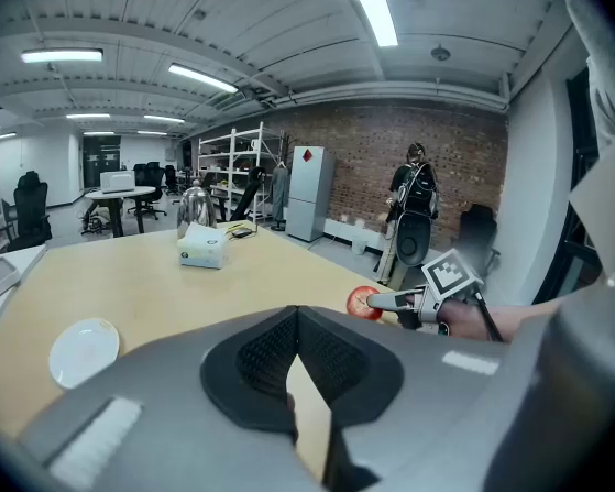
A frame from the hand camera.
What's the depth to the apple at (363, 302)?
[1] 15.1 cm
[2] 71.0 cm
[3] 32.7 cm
3
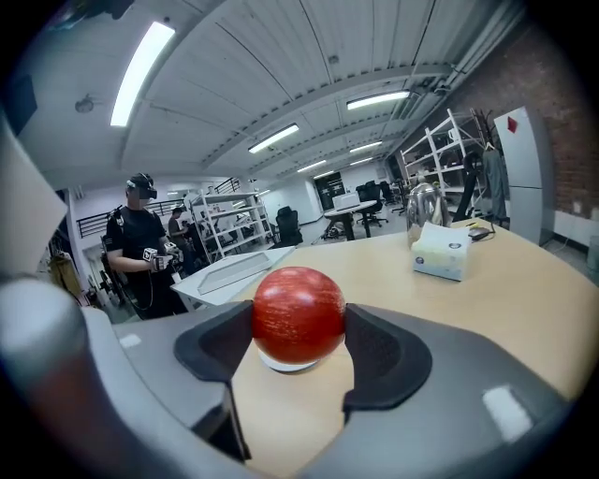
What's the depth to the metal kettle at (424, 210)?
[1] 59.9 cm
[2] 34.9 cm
2
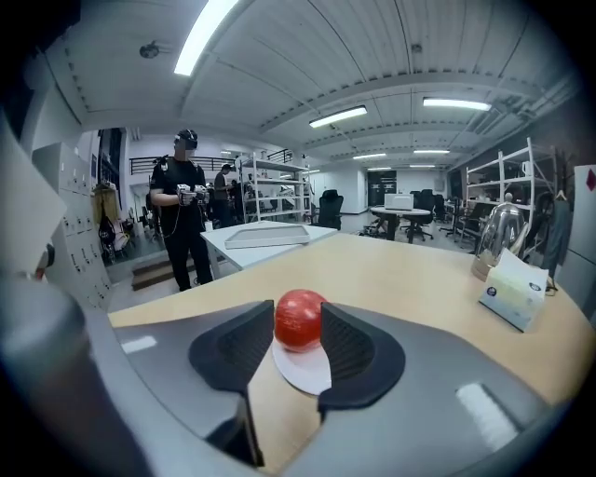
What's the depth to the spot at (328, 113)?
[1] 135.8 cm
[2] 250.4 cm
2
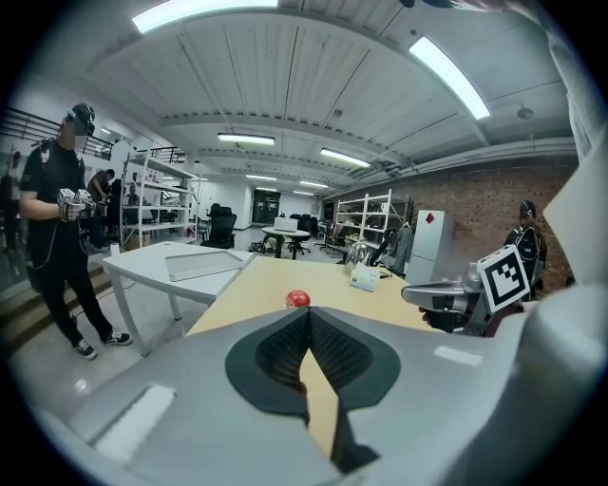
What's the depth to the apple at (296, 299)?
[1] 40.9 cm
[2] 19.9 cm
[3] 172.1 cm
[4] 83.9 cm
1
